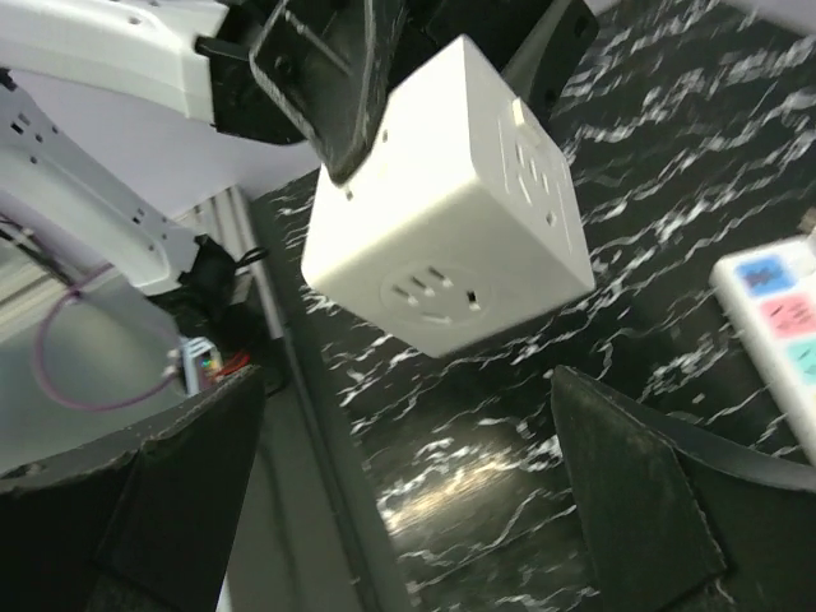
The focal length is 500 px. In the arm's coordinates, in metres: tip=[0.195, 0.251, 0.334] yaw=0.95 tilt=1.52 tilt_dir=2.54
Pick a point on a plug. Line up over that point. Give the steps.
Plug: at (449, 242)
Going straight down, the gripper lands at: (519, 568)
Gap right in the image ≈ 0.023 m, ignoring height (the point only appears left of the landing spot because of the viewpoint)
Gap up in the image ≈ 0.011 m
Image right, in the arm's axes = (cos(yaw), sin(yaw)) = (cos(0.95), sin(0.95)) = (0.582, 0.813)
Image up, in the arm's axes = (-sin(yaw), cos(yaw)) = (-0.813, 0.582)
Move = gap right · image right + gap up · image up = 0.023 · (0.582, 0.813) + 0.011 · (-0.813, 0.582) = (0.004, 0.025) m
New position = tip + move = (0.195, 0.251) + (0.004, 0.025) = (0.199, 0.276) m
Length of the move = √(0.004² + 0.025²) = 0.025 m
Lined up already (within 0.02 m)? 0.025 ≥ 0.02, so no
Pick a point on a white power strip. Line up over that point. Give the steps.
White power strip: at (766, 283)
Going straight down, the gripper lands at: (519, 568)
Gap right in the image ≈ 0.243 m
Gap up in the image ≈ 0.200 m
Image right, in the arm's axes = (cos(yaw), sin(yaw)) = (cos(0.95), sin(0.95)) = (0.582, 0.813)
Image up, in the arm's axes = (-sin(yaw), cos(yaw)) = (-0.813, 0.582)
Move = gap right · image right + gap up · image up = 0.243 · (0.582, 0.813) + 0.200 · (-0.813, 0.582) = (-0.021, 0.314) m
New position = tip + move = (0.195, 0.251) + (-0.021, 0.314) = (0.174, 0.565) m
Length of the move = √((-0.021)² + 0.314²) = 0.315 m
Lined up already (within 0.02 m)? 0.315 ≥ 0.02, so no
